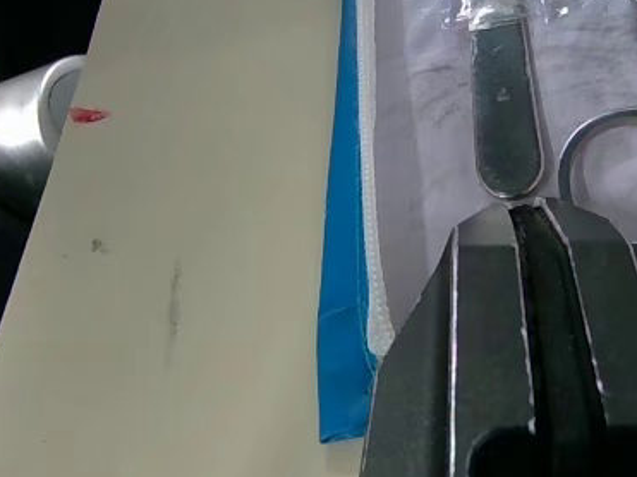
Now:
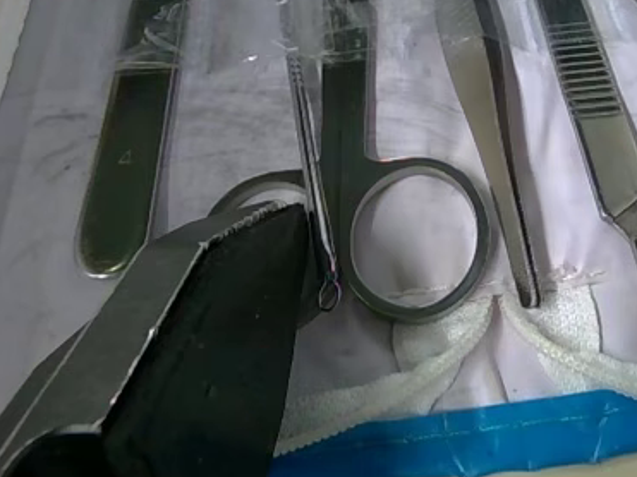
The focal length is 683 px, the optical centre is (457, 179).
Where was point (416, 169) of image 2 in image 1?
out of view
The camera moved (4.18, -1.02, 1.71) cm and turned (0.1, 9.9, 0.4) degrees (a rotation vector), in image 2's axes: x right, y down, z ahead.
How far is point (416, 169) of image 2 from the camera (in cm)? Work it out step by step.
In image 1: out of view, so can't triangulate
Depth by eye ≈ 11.4 cm
